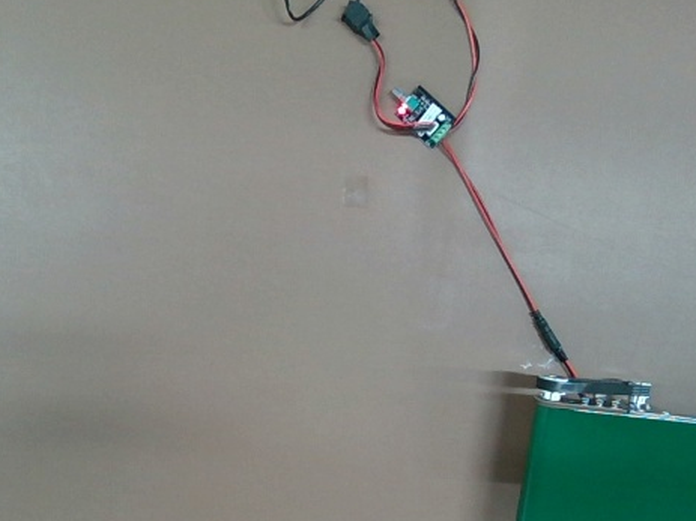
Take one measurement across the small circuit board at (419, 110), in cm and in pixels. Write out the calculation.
Real size: about 6.3 cm
Edges: (398, 89), (445, 136)
Size in pixels = sqrt((445 - 398)^2 + (136 - 89)^2) = 66 px
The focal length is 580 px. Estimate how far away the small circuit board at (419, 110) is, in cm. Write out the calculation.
Depth = focal length * real size / size in pixels = 580 * 6.3 / 66 = 55.4 cm
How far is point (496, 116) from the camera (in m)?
0.55
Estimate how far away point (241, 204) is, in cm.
56.1
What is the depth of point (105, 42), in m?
0.54
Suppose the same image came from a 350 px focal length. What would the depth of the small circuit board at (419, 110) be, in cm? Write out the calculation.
Depth = focal length * real size / size in pixels = 350 * 6.3 / 66 = 33.4 cm
